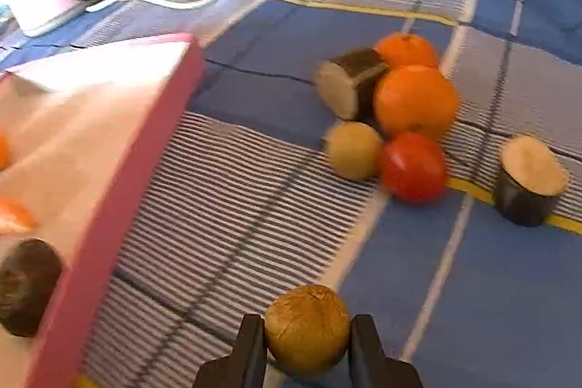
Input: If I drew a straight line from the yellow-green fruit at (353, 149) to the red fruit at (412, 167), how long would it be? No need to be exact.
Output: approx. 29 mm
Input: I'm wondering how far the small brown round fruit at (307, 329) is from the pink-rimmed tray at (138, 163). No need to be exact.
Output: approx. 125 mm
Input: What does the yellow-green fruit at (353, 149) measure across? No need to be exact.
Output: approx. 26 mm
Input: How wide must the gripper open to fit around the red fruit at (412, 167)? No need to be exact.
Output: approx. 29 mm
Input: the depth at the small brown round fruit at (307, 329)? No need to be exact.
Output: approx. 111 mm
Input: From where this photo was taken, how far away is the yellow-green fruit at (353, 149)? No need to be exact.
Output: approx. 184 mm
